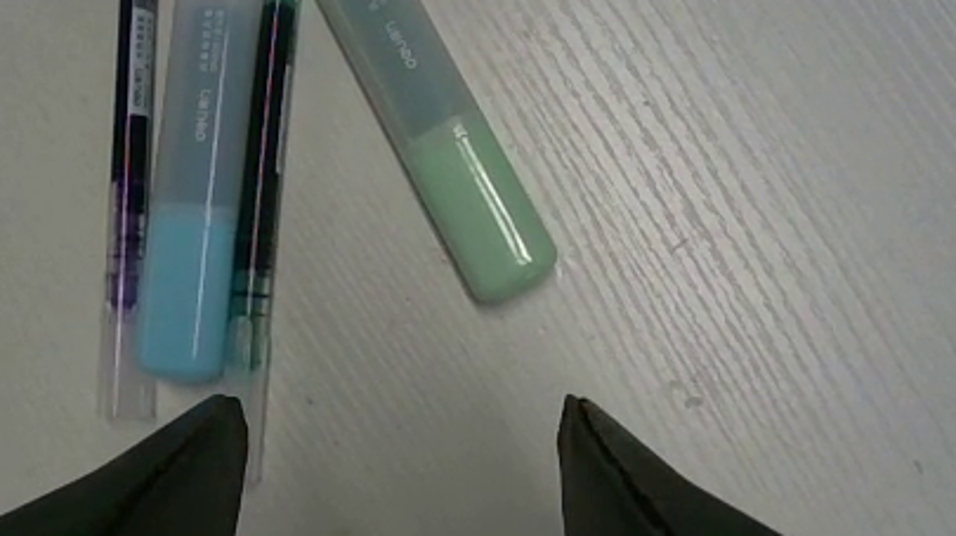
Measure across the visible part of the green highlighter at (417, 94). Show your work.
Actual span ≈ 2.3 cm
Opposite edges: (380, 115), (459, 72)
Apparent span = sqrt((459 - 380)^2 + (115 - 72)^2) = 90 px
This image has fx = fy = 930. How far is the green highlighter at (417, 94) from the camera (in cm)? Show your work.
Distance from the camera = focal length * actual span / apparent span = 930 * 2.3 / 90 = 23.8 cm
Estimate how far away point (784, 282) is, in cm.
23.7
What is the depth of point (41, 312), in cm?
26.3
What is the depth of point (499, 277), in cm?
23.2
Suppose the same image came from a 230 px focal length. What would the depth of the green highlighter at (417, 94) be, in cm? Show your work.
Distance from the camera = focal length * actual span / apparent span = 230 * 2.3 / 90 = 5.9 cm
